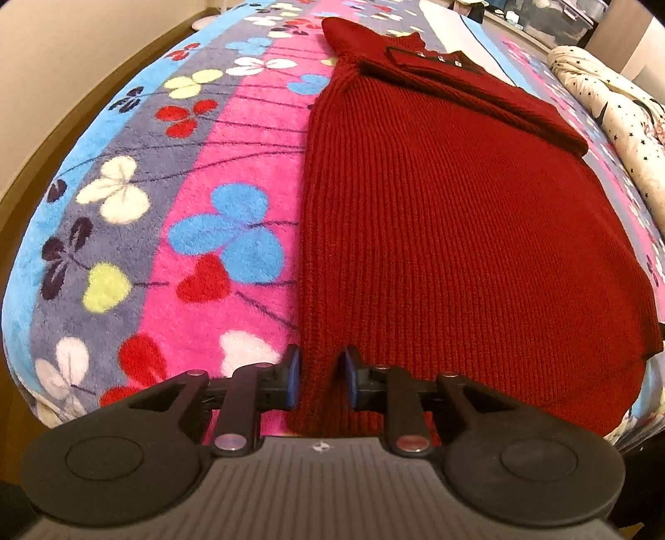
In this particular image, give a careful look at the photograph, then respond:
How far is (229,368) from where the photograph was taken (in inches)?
6.28

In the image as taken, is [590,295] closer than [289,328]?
No

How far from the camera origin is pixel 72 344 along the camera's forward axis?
14.4 centimetres

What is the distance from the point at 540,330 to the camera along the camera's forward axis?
18.7cm

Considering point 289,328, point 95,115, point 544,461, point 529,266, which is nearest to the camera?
point 544,461

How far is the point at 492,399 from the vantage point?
75 mm

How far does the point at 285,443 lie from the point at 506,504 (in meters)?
0.048

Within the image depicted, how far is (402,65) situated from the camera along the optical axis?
0.329 m

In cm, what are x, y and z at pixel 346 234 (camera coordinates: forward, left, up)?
(19.4, -1.4, 2.7)

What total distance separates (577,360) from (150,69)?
0.557 m

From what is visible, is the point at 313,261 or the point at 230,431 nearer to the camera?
the point at 230,431

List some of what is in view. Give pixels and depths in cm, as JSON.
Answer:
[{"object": "floral fleece blanket", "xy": [166, 232], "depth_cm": 18.2}, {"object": "sleeve", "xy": [491, 104], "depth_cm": 34.6}, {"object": "red knit sweater", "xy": [457, 232], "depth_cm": 22.1}]

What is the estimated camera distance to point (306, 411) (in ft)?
0.454

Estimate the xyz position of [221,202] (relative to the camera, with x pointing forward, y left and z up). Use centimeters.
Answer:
(19.9, 7.0, 5.1)

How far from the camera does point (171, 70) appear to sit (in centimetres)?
27.9

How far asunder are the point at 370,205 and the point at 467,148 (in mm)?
167

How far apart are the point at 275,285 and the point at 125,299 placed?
9.5cm

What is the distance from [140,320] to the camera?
0.158 m
